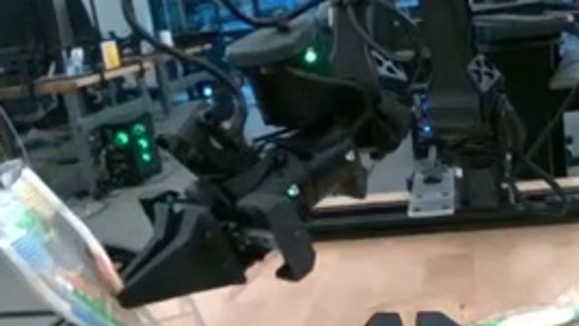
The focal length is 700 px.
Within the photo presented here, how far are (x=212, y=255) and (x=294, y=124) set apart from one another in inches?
4.48

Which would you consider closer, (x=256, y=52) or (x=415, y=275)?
(x=256, y=52)

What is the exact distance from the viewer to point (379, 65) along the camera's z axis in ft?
1.83

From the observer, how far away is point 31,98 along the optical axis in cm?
430.0

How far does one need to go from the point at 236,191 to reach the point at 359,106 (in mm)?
126

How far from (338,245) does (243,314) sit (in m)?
0.17

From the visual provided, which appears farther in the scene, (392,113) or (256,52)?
(392,113)

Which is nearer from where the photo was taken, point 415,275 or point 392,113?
point 392,113

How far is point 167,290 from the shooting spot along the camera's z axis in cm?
44.7

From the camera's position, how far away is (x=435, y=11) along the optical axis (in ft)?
2.19

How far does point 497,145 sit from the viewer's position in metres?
0.73

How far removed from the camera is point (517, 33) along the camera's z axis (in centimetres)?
130.0

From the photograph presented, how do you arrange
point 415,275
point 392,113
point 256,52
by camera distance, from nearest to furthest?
1. point 256,52
2. point 392,113
3. point 415,275

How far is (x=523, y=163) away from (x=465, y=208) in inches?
3.29

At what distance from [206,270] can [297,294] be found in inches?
7.87

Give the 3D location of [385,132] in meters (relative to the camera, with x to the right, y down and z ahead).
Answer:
(0.076, -0.023, 0.550)

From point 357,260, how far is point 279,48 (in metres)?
0.29

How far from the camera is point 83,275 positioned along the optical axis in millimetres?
397

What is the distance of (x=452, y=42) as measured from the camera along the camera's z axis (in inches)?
26.50

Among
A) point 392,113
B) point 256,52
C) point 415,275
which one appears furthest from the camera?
point 415,275

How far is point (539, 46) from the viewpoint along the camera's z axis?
130.7 cm

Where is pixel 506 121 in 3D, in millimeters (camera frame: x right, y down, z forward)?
(230, -43, 729)

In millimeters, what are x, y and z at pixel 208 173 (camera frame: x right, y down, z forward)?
(-53, 8, 473)
